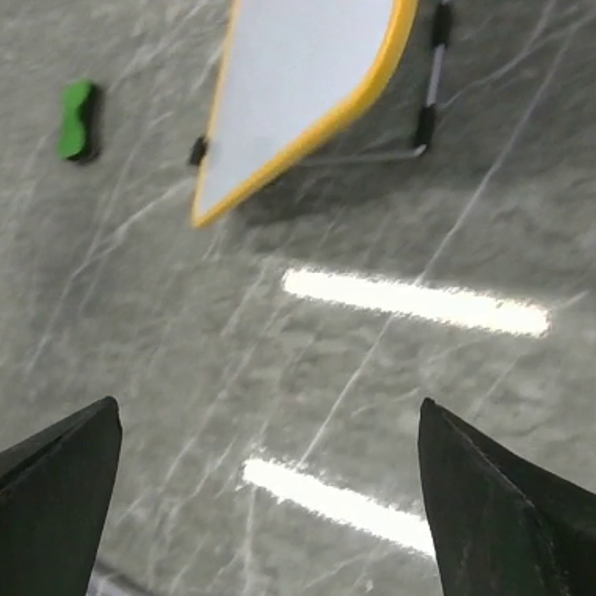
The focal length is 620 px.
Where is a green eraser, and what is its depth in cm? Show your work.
Position in the image: (82, 94)
Edge pixels: (77, 162), (82, 80)
Size in the image = √((82 − 77)² + (162 − 80)²) = 82 px
Physical size ≈ 7.4 cm
Depth = focal length × physical size / size in the image = 620 × 7.4 / 82 = 56.0 cm
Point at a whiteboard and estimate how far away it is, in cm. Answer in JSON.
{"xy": [316, 32], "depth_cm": 25.8}
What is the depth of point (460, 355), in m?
0.354
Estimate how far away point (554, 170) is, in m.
0.339
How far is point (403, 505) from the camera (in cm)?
36.0
